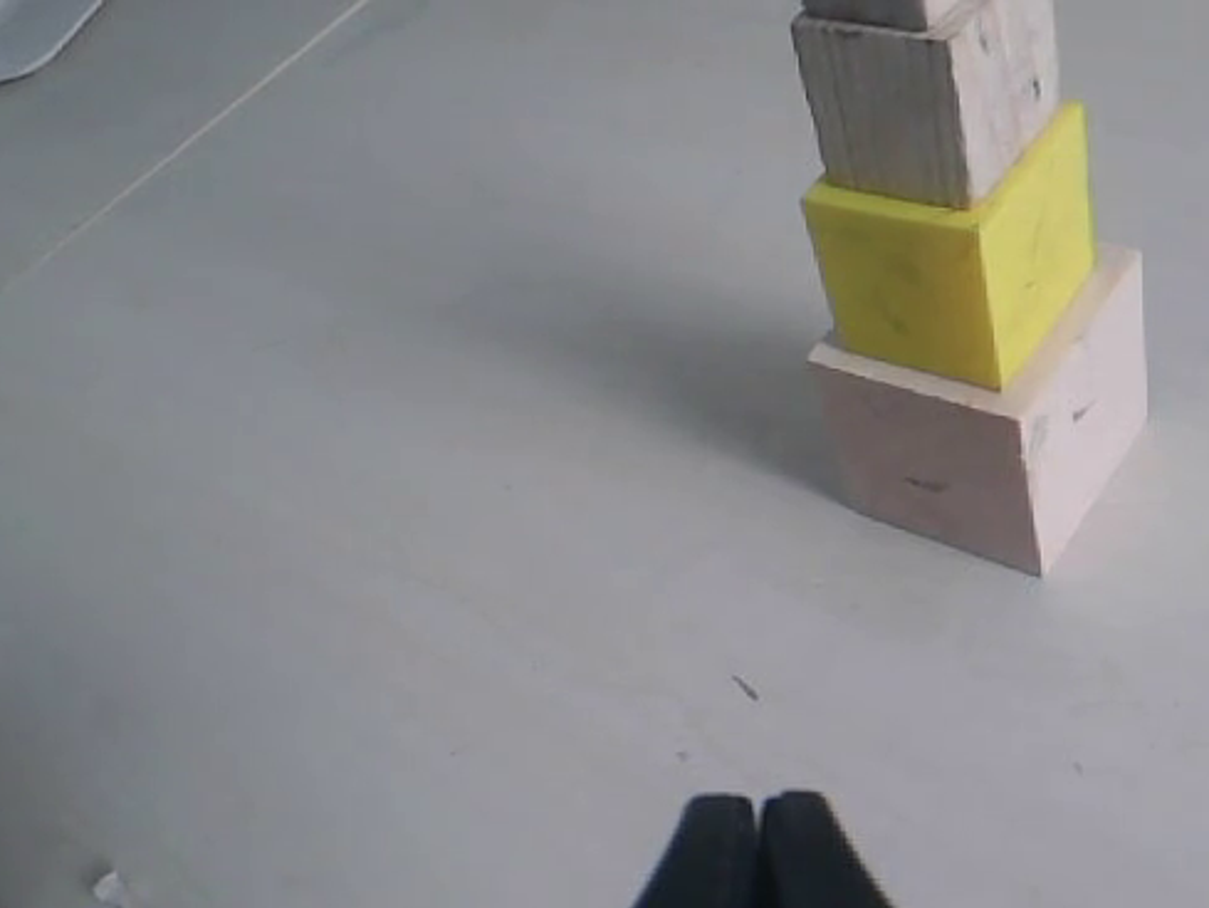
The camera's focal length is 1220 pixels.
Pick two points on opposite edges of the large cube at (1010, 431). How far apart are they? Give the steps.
Physical size ≈ 11.0 cm
Edges: (847, 487), (1146, 385)
Size in the image = √((1146 − 847)² + (487 − 385)²) = 316 px
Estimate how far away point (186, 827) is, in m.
0.458
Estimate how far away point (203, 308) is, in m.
0.692
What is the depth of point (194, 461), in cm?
60.3
